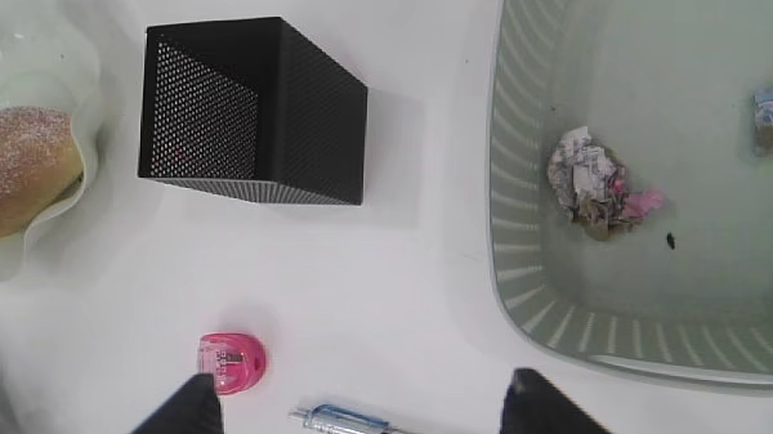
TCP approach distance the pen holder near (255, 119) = 12 in.
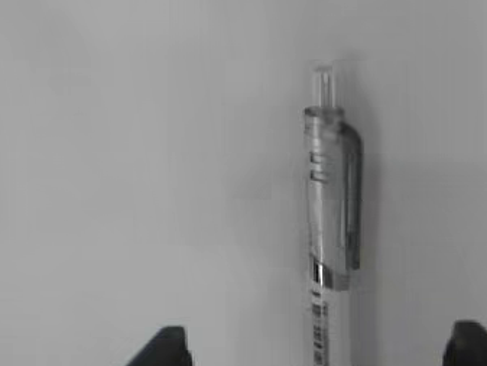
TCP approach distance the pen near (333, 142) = 3 in.
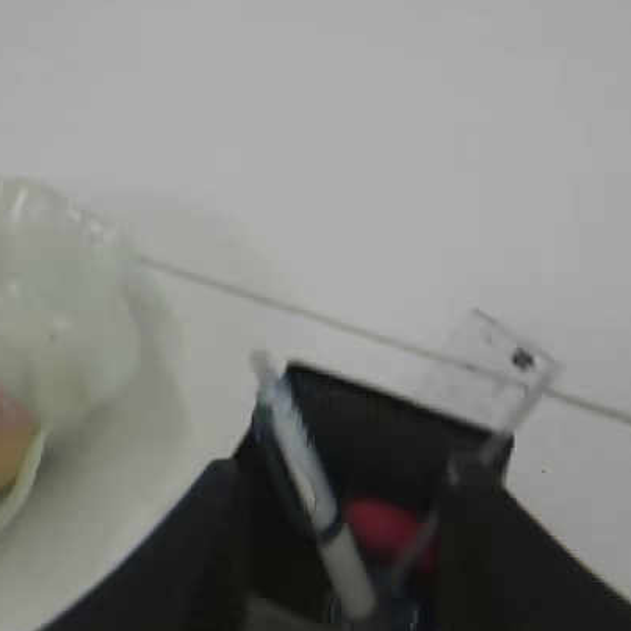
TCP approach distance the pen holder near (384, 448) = 4 in.
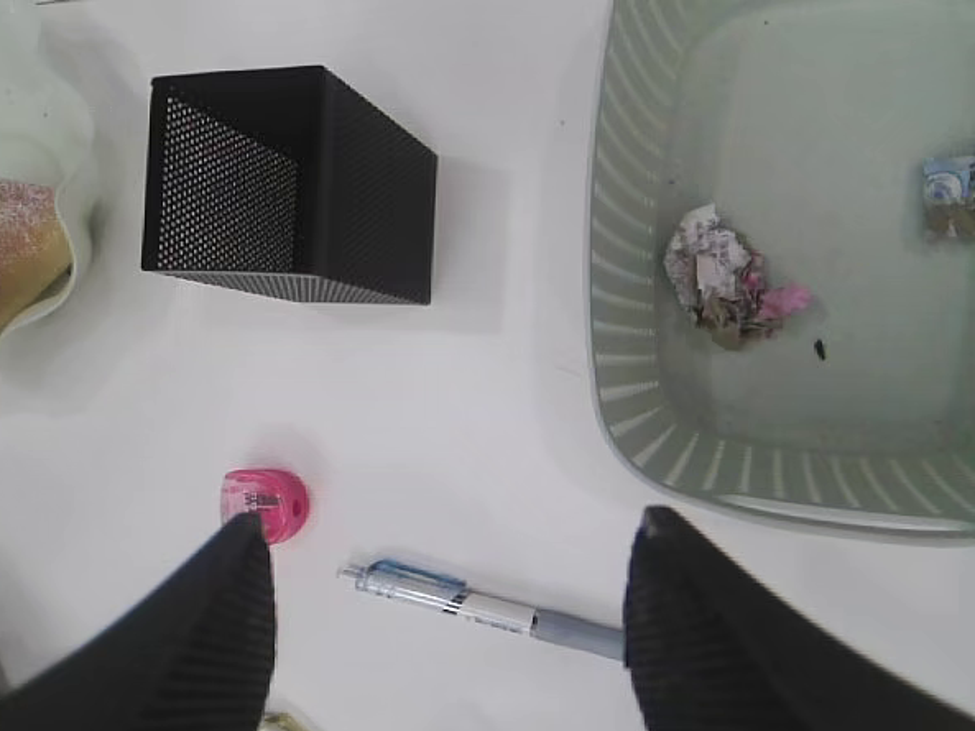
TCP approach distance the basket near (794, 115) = 9 in.
